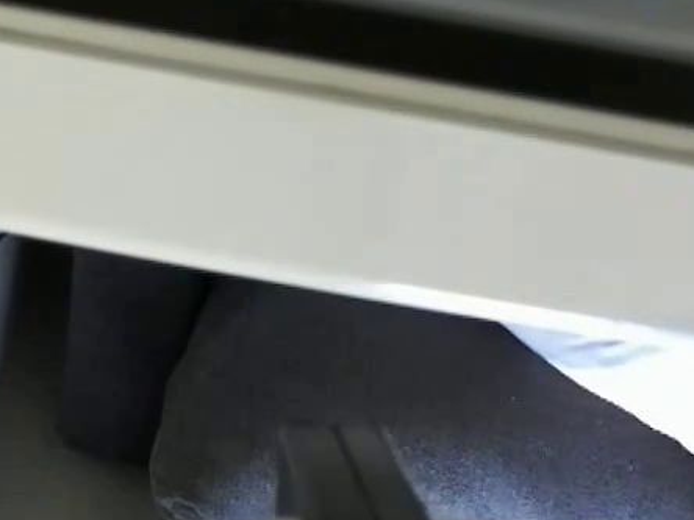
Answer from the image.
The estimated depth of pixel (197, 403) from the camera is 90.6 cm.
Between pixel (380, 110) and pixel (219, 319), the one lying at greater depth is pixel (219, 319).
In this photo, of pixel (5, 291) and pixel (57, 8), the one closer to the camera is pixel (57, 8).
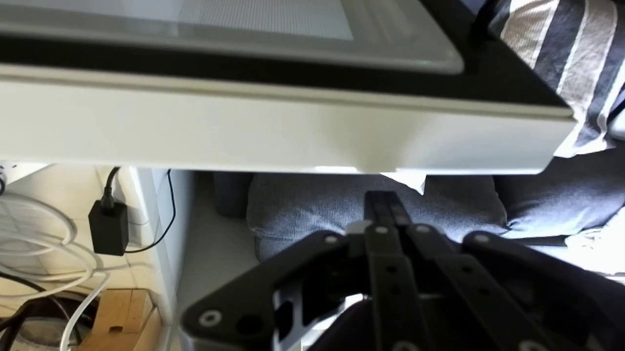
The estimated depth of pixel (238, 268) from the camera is 100.9 cm.
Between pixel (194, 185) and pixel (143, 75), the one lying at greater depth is pixel (194, 185).
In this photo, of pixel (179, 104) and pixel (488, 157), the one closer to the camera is pixel (179, 104).
